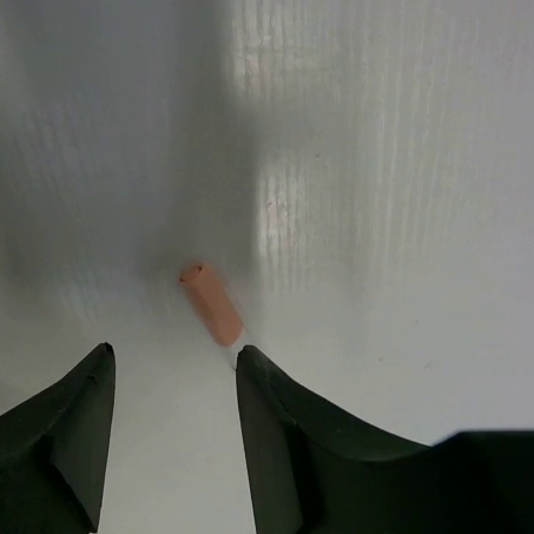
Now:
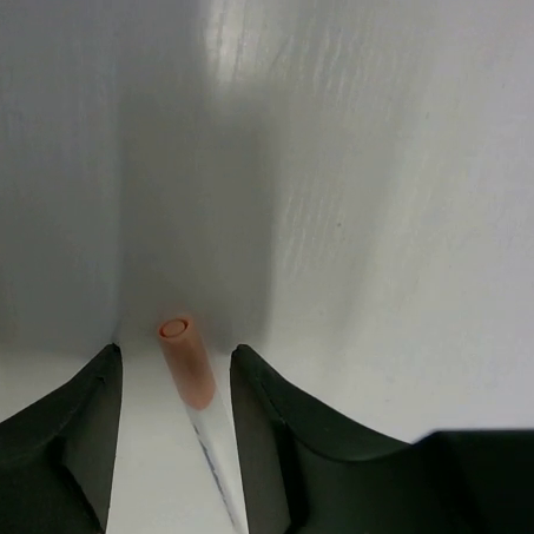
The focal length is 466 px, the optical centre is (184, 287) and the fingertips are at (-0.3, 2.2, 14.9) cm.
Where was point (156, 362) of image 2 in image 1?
[181, 302]
